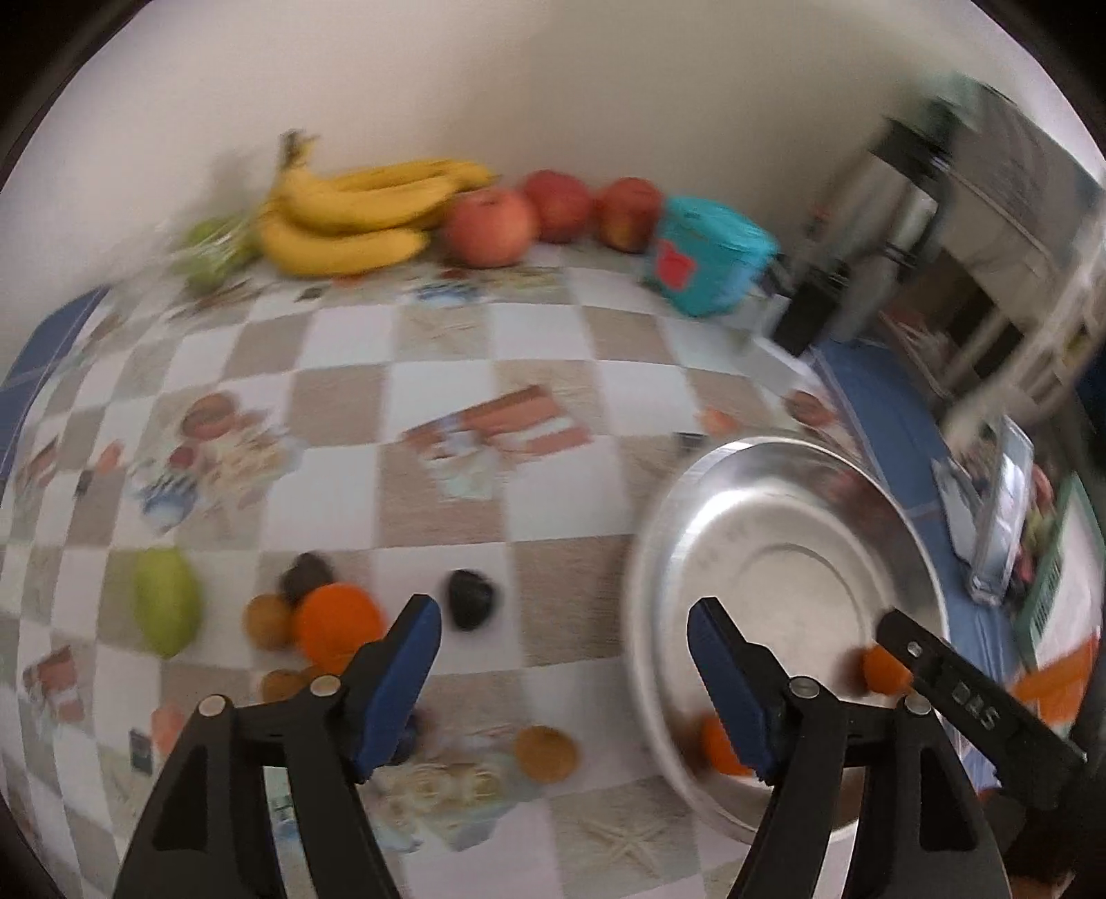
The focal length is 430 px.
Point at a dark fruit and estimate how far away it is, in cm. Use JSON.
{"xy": [471, 599], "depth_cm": 16.8}
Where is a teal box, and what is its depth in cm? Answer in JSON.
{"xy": [709, 256], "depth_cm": 27.5}
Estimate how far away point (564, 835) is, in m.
0.14
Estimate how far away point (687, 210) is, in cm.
26.8
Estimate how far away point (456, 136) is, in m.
0.31
